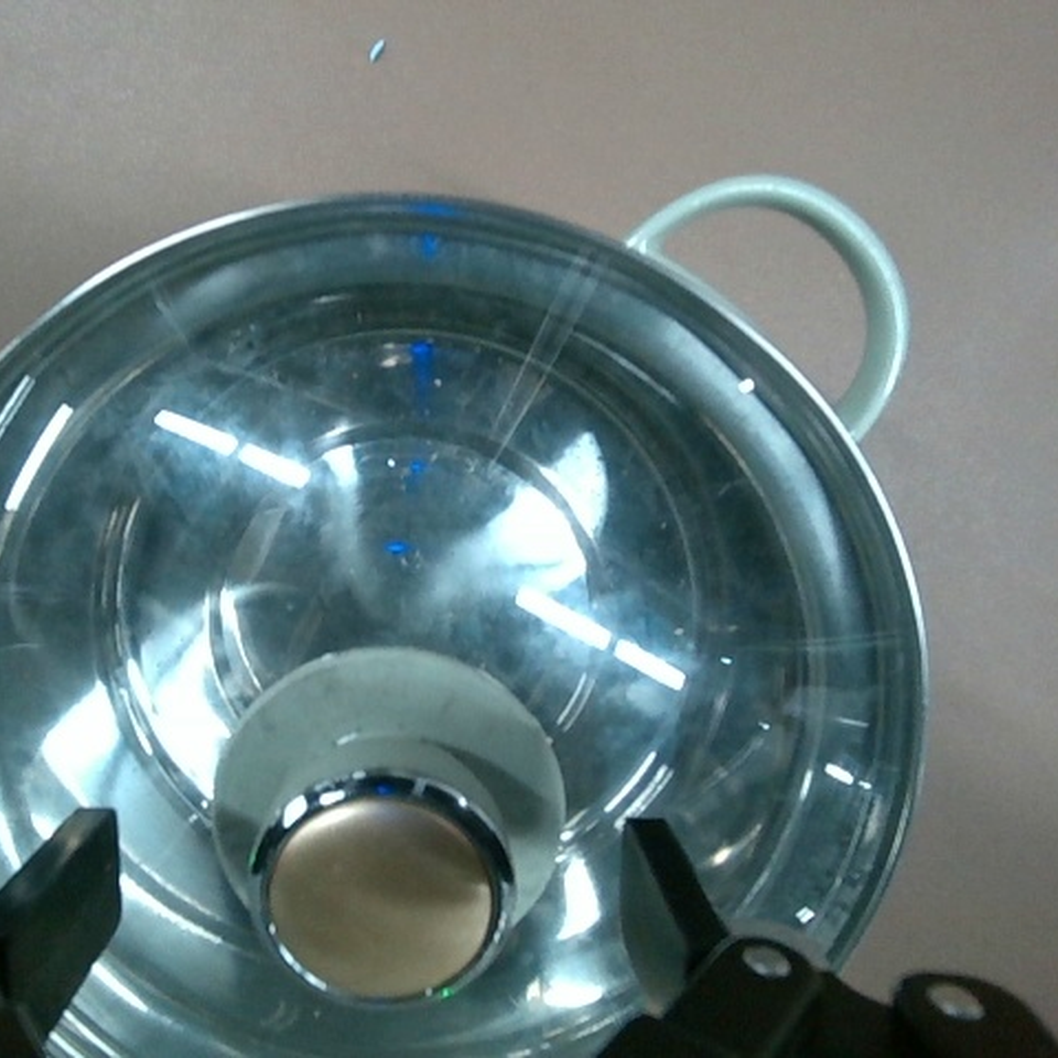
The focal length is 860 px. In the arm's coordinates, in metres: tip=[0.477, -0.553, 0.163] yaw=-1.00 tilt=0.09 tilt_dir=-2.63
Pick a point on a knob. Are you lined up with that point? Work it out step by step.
Knob: pixel (386, 893)
Where the gripper would land: (372, 861)
Gap right in the image ~ 0.005 m
Gap up in the image ~ 0.011 m, after correcting for the viewing angle (in raw pixels, the point is below the landing spot)
Image right, in the arm's axes = (cos(yaw), sin(yaw)) = (cos(-1.00), sin(-1.00)) = (0.540, -0.841)
Image up, in the arm's axes = (-sin(yaw), cos(yaw)) = (0.841, 0.540)
Move = gap right * image right + gap up * image up = 0.005 * (0.540, -0.841) + 0.011 * (0.841, 0.540) = (0.012, 0.002) m
Target = tip + move = (0.477, -0.553) + (0.012, 0.002) = (0.489, -0.551) m
Distance to move = sqrt(0.012**2 + 0.002**2) = 0.012 m
Lined up (within 0.02 m)? 0.012 < 0.02, so yes
